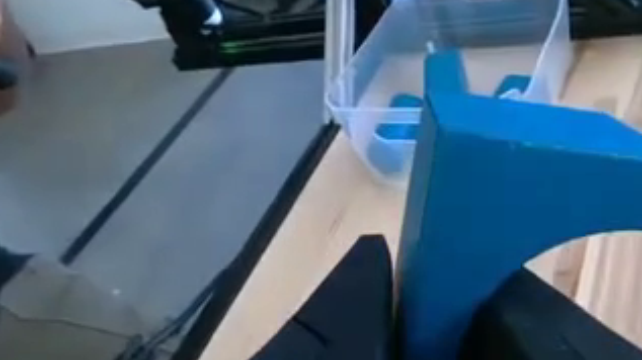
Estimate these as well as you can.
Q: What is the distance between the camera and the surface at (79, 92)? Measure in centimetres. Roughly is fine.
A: 321
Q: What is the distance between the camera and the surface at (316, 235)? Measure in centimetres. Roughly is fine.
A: 49
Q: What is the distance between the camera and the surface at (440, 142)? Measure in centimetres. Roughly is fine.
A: 8
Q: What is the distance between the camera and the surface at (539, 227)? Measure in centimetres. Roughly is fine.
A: 8
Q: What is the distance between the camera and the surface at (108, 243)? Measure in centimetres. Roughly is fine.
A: 214
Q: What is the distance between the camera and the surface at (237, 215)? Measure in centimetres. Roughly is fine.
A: 196
